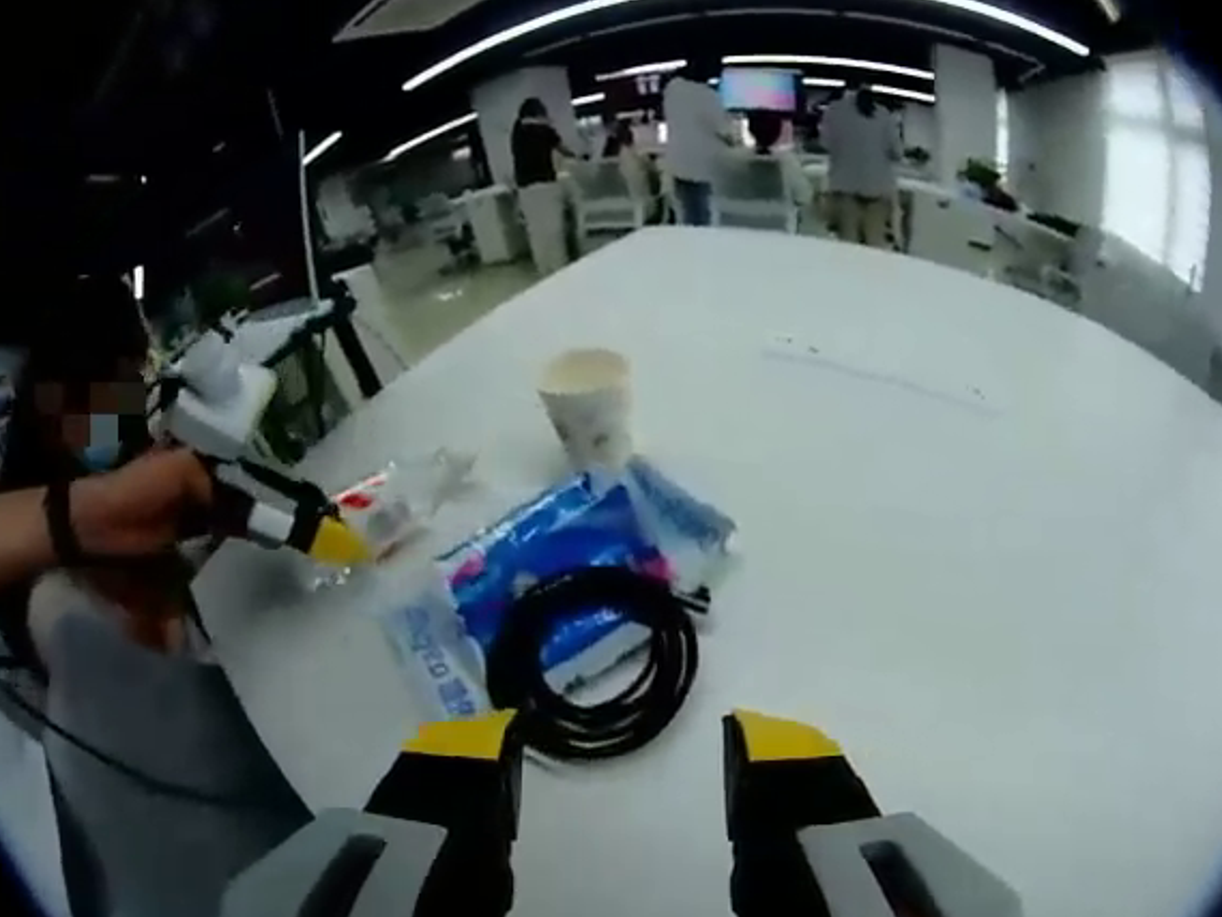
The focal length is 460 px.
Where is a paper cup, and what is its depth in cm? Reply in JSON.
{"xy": [583, 385], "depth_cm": 31.6}
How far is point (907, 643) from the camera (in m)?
0.220
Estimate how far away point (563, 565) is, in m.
0.269
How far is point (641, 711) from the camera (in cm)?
21.3
